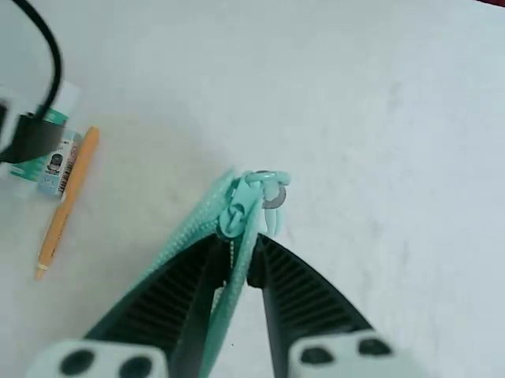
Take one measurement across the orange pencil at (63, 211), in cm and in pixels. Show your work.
Actual span ≈ 13.3 cm
Opposite edges: (39, 278), (94, 127)
Apparent span = √((94 − 39)² + (278 − 127)²) = 161 px
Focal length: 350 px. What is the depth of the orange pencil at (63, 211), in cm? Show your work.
Depth = focal length × actual span ÷ apparent span = 350 × 13.3 ÷ 161 = 28.9 cm
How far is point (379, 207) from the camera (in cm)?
31.9
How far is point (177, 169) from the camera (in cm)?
31.0
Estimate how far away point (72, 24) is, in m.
0.32
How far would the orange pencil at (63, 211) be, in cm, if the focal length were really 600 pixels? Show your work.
Depth = focal length × actual span ÷ apparent span = 600 × 13.3 ÷ 161 = 49.6 cm
